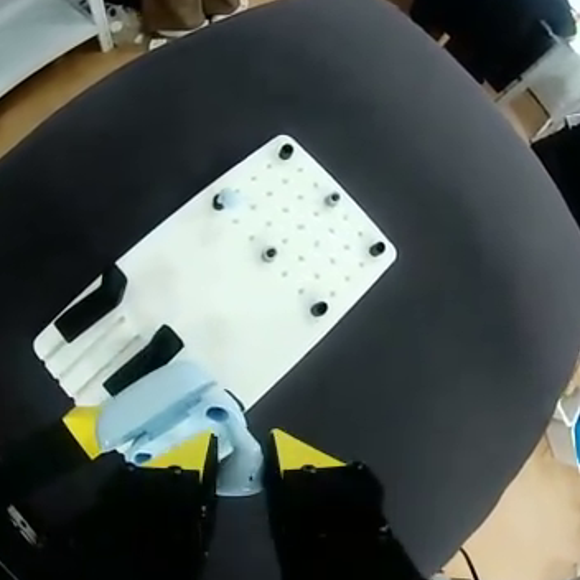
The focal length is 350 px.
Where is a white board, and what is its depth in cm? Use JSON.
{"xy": [205, 279], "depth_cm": 27.6}
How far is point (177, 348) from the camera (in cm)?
23.5
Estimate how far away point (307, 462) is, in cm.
9.2
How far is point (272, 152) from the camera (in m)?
0.298
